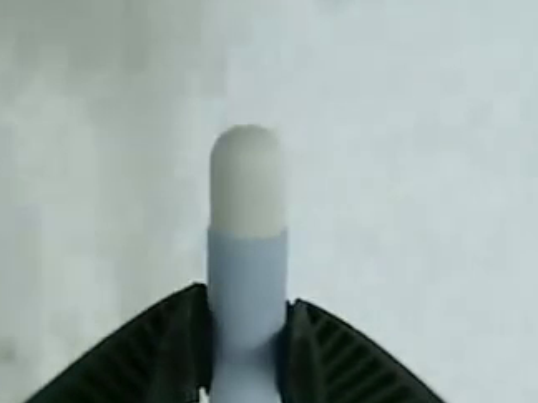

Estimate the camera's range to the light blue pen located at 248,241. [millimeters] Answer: Around 128 mm.
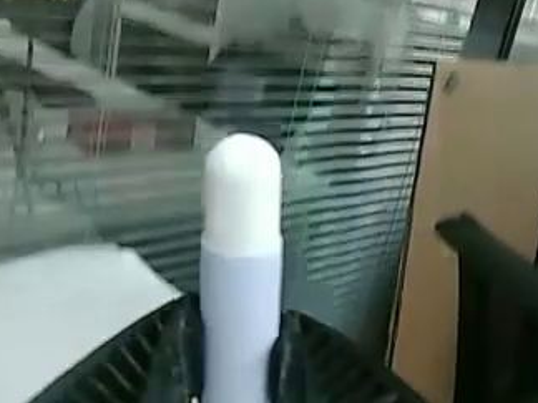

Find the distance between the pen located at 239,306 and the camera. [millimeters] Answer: Around 132 mm.
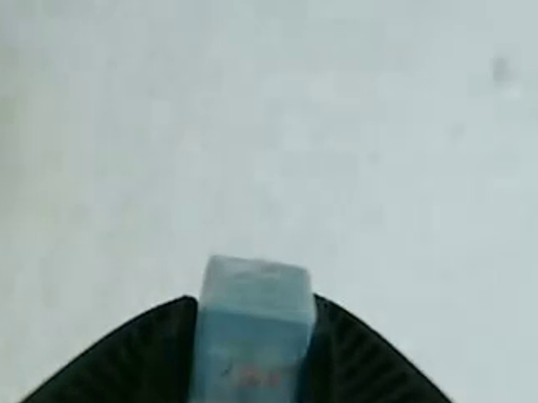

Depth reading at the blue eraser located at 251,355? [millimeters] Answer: Around 123 mm.
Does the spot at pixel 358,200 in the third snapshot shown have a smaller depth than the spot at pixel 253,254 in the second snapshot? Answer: No.
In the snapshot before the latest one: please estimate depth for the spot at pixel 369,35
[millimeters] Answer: Around 1185 mm.
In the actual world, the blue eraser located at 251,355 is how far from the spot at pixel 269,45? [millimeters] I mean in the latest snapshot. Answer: Around 181 mm.
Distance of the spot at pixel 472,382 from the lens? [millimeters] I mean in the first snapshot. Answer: Around 227 mm.
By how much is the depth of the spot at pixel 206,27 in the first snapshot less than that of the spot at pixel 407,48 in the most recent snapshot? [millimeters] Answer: 127 mm.
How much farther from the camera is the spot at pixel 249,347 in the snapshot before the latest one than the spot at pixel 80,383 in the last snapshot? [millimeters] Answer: 26 mm.
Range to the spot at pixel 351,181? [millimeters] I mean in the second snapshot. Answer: Around 1283 mm.
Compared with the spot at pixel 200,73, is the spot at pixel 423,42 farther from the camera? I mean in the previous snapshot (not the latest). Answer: Yes.
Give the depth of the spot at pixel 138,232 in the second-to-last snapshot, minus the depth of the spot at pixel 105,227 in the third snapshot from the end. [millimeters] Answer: 793 mm.
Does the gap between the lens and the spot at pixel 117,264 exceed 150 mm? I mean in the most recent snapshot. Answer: Yes.
